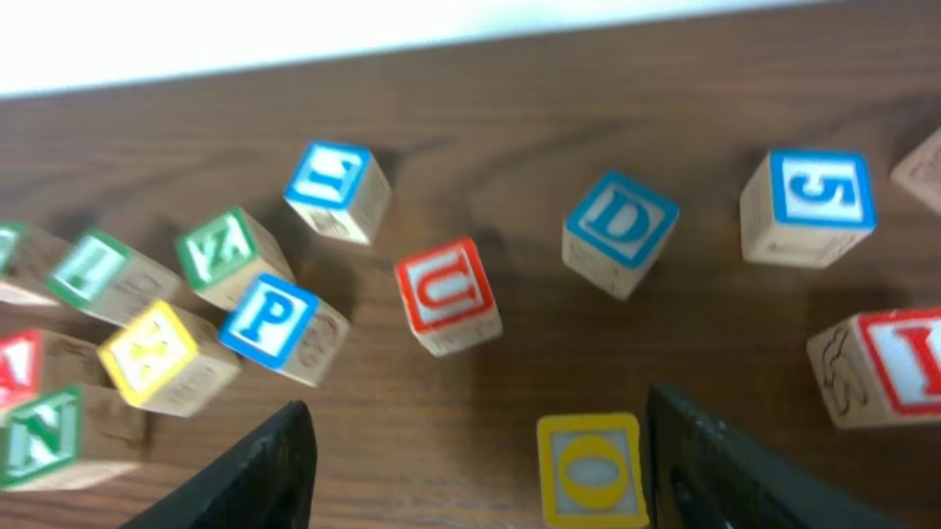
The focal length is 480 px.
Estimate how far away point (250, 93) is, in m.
0.270
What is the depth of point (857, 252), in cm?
17.8
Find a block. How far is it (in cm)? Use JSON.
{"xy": [804, 204], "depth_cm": 15.8}
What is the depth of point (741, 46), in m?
0.226
